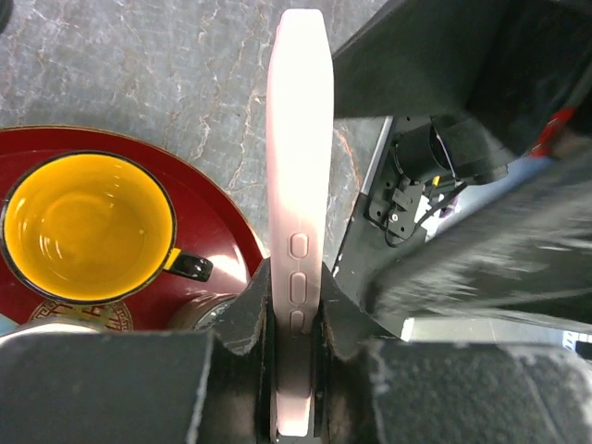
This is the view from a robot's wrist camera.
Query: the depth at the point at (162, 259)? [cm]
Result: ~22.1 cm
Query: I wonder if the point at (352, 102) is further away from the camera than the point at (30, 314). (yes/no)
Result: No
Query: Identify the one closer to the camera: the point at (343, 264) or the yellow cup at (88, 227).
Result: The yellow cup at (88, 227)
